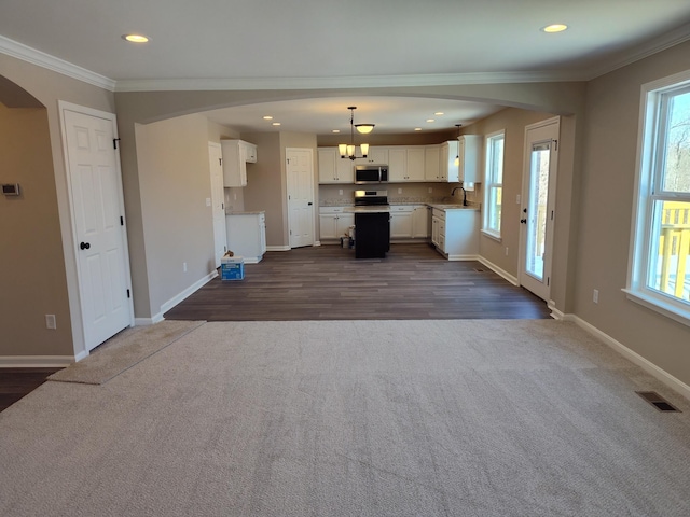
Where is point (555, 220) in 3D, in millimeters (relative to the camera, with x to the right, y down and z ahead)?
(2274, -413, 4703)

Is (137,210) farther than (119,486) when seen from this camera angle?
Yes

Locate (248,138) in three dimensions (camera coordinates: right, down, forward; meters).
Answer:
(-1.98, -2.47, 8.95)

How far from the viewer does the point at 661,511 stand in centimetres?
194

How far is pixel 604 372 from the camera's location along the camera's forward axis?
11.0ft

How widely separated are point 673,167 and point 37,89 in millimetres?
4747

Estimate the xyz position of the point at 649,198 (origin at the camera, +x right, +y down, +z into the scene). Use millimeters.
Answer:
(2354, -462, 3369)

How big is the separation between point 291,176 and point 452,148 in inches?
130

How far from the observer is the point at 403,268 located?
7.20 m

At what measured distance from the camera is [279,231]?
9.20m

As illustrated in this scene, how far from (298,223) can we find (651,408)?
748 cm

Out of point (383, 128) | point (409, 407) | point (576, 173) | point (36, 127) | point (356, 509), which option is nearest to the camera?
point (356, 509)

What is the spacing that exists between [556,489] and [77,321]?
3721 millimetres

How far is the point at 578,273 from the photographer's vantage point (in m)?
4.43

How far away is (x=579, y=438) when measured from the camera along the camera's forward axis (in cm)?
249

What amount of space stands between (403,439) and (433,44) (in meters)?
2.72

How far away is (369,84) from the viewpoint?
421cm

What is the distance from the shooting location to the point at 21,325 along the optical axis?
3.69 meters

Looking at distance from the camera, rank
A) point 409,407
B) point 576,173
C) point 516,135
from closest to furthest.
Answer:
point 409,407 < point 576,173 < point 516,135

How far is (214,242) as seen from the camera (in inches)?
273

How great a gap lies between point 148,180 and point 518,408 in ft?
13.4

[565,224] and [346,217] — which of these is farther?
[346,217]

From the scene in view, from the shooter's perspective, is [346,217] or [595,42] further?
[346,217]
